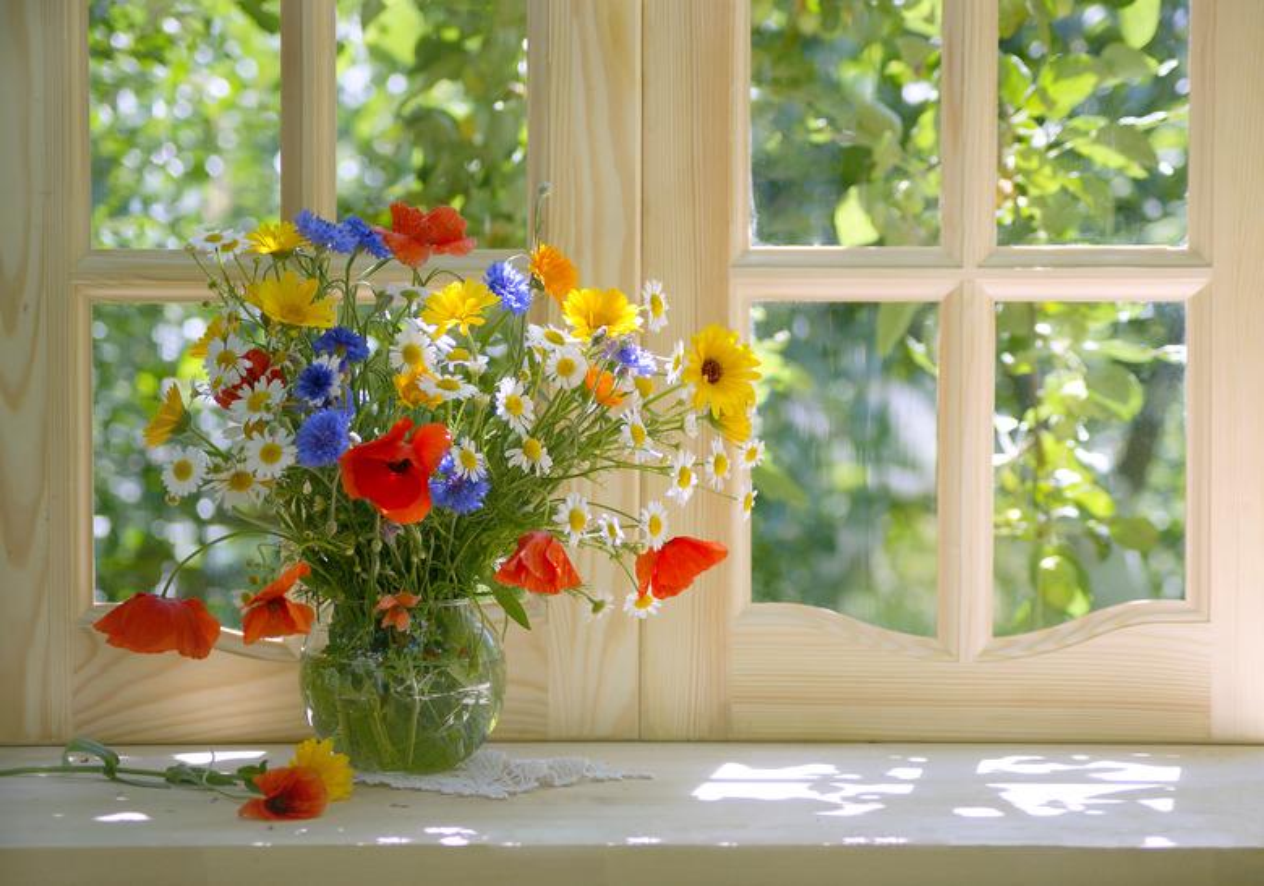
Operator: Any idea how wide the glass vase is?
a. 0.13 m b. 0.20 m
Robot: a
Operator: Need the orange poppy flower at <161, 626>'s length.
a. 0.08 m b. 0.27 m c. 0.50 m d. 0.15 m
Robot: a
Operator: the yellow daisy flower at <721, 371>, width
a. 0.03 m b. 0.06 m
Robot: b
